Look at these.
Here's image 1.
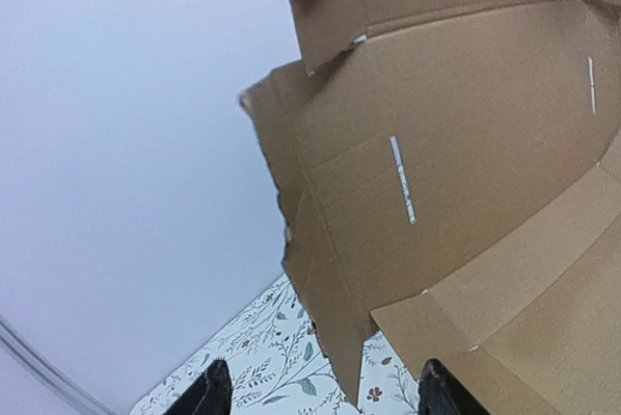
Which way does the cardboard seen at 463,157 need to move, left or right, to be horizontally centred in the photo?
left
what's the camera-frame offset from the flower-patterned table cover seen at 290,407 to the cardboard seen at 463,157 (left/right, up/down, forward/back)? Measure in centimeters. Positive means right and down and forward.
+13.7, -26.6, -11.8
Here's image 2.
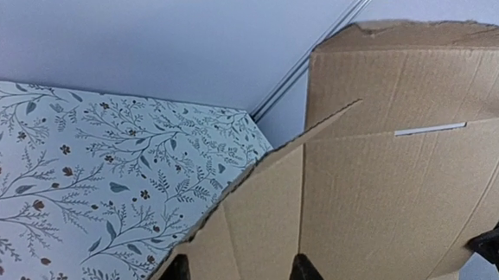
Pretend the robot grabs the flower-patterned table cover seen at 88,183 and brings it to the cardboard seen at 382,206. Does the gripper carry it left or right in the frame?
right
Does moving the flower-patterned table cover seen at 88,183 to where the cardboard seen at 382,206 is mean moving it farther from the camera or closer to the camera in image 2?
closer
